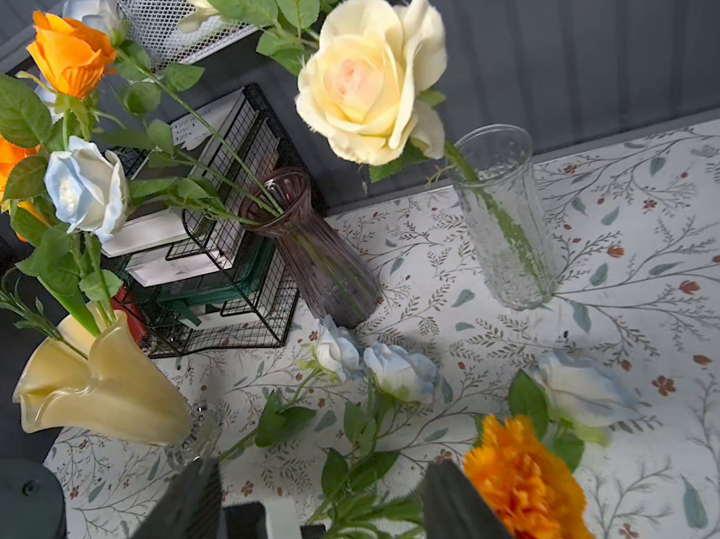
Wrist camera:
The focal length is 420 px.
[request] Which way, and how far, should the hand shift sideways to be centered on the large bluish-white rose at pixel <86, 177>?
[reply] Approximately 0.196 metres to the left.
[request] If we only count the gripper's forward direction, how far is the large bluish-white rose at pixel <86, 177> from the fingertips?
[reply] The large bluish-white rose at pixel <86, 177> is 0.264 metres ahead.
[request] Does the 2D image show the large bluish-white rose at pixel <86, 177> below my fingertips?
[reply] No.
